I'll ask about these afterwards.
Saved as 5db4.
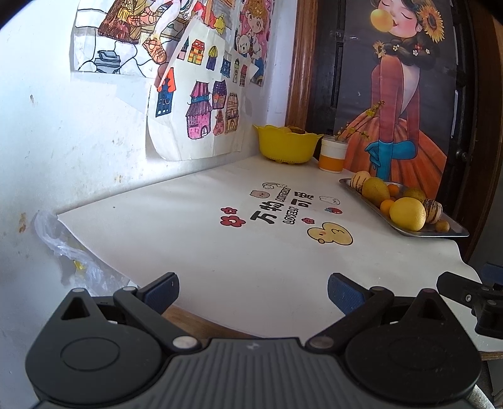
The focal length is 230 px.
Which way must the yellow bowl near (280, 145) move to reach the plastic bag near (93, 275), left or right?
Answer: left
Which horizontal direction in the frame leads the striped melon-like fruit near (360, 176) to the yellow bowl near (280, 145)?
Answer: left
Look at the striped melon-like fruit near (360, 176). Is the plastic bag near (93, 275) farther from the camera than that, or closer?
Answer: closer
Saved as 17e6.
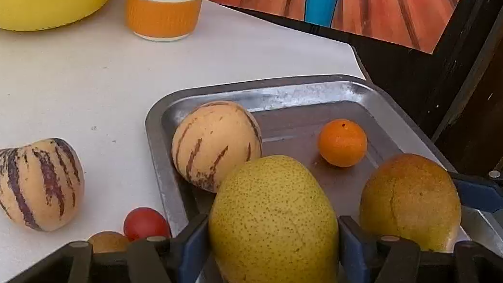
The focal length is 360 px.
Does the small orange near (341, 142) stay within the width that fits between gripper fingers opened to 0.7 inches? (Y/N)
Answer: N
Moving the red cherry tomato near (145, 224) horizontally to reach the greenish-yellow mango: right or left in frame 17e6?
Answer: right
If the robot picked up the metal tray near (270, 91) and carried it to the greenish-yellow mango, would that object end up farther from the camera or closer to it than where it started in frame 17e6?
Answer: closer
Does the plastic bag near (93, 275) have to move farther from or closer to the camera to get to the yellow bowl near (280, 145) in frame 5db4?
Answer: farther
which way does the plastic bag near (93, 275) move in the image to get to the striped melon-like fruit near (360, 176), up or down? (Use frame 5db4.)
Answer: up
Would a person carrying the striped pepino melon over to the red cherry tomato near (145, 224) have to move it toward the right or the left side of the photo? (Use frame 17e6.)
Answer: right
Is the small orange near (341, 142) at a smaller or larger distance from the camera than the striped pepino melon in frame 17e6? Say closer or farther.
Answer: farther
